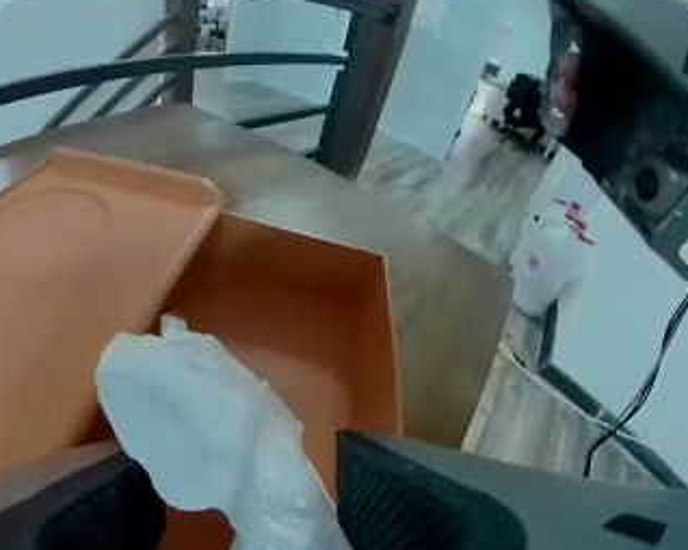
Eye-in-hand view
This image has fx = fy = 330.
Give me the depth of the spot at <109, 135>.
15.1 inches.
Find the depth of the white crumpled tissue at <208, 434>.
2.6 inches.
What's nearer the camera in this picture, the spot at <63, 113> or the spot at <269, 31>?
The spot at <63, 113>.
